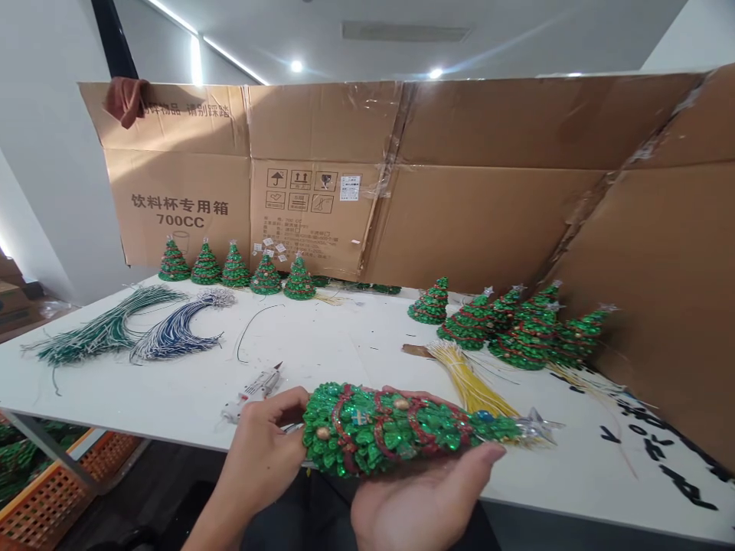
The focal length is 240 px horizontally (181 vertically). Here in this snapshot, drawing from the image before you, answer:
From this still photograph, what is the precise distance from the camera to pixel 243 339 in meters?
0.485

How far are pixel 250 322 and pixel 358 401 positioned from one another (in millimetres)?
416

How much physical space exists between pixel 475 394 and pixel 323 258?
548mm

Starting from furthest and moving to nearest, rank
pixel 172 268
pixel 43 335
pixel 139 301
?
pixel 172 268 > pixel 139 301 > pixel 43 335

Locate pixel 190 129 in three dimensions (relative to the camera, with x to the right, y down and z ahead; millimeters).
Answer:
(-474, -528, 559)

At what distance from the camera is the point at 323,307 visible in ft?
2.291

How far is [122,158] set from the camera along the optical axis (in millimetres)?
570

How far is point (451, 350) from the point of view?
0.570 meters

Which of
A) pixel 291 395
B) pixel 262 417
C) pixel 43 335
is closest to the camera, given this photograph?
pixel 262 417

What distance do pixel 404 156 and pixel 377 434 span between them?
2.351 feet

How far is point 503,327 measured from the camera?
0.709 metres

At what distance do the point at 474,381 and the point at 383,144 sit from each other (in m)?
0.700

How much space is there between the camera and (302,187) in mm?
666

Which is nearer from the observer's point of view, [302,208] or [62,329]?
[62,329]

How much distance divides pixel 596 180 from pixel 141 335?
43.83 inches

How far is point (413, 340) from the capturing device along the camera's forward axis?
2.084ft

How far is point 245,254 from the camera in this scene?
2.483 feet

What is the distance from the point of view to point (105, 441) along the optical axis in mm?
568

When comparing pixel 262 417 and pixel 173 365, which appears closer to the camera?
pixel 262 417

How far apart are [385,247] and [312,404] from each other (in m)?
0.615

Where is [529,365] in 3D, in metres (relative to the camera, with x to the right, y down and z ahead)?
(0.333, 0.258, 0.631)

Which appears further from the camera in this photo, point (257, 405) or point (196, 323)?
point (196, 323)

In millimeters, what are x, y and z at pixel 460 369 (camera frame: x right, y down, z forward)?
(169, 239, 526)
